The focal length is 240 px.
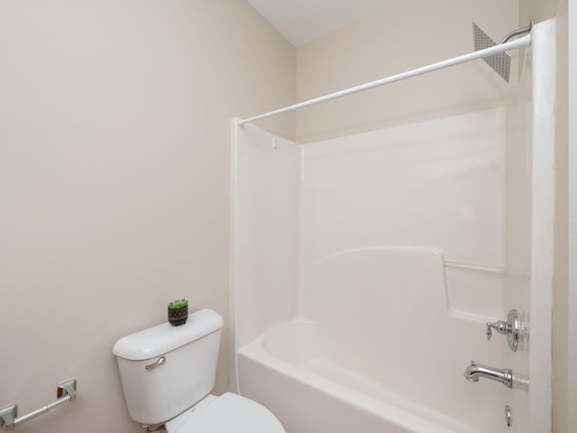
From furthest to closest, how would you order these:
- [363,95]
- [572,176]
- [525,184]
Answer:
[363,95], [525,184], [572,176]

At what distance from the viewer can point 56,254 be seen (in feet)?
2.68

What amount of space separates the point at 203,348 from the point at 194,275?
1.09ft

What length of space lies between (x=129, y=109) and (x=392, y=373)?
6.44 ft

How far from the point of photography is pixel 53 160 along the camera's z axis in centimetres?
81

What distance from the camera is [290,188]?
1792mm

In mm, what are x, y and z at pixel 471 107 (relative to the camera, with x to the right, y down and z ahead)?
(1024, -608, 1319)

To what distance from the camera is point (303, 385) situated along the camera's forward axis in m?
1.09

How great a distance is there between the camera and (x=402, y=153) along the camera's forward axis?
150 centimetres

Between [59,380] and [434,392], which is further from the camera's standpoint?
[434,392]

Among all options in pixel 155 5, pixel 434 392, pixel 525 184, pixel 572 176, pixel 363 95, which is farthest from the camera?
pixel 363 95

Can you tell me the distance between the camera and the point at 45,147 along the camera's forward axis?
80 centimetres

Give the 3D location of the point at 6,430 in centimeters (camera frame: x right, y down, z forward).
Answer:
(-81, 62, 72)

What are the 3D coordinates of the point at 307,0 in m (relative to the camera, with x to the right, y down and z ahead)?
(0.12, -1.35, 1.52)

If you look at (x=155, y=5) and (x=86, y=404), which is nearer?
(x=86, y=404)

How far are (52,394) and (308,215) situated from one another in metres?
1.52

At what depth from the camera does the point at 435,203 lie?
1.40 m

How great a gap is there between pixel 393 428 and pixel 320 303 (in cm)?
92

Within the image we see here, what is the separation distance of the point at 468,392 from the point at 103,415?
5.53 feet

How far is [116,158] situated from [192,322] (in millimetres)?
745

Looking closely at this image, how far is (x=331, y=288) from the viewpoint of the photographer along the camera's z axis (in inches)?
68.0

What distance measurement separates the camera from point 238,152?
4.52 ft

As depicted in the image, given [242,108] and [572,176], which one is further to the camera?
[242,108]
